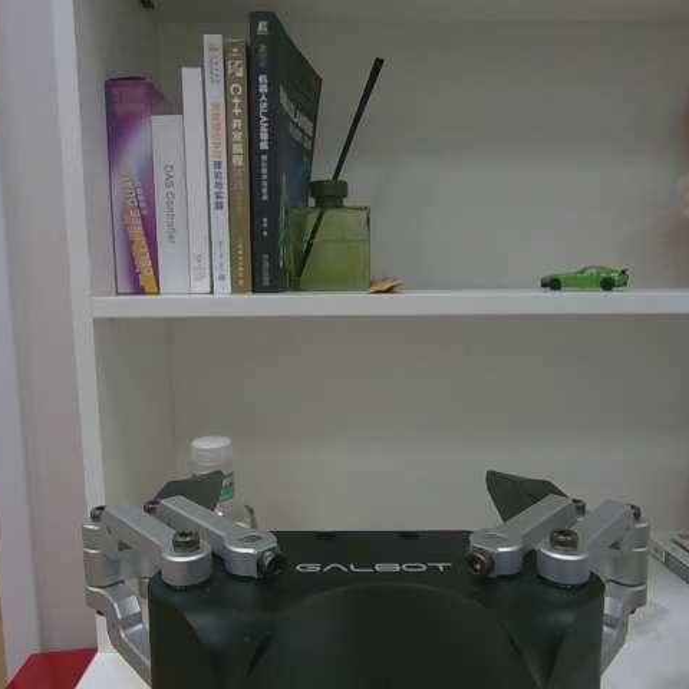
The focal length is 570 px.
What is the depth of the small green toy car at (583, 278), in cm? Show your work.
Real size ≈ 8.1 cm
Edges: (541, 278), (627, 278)
Apparent size = 627 - 541 = 86 px
Depth = focal length * real size / apparent size = 570 * 8.1 / 86 = 53.7 cm
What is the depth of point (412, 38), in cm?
68.5
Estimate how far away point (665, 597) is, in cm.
63.1
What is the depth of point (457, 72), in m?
0.692
